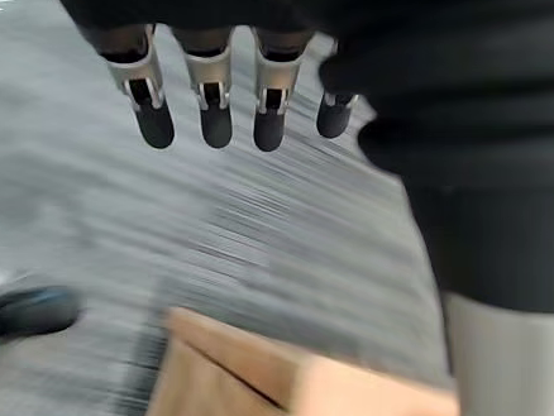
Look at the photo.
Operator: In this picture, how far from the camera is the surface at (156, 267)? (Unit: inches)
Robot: 24.8 inches
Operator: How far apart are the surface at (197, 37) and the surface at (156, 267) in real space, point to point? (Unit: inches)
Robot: 21.8 inches
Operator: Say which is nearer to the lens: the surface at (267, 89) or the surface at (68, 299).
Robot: the surface at (267, 89)
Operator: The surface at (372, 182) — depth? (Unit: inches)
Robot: 34.1 inches
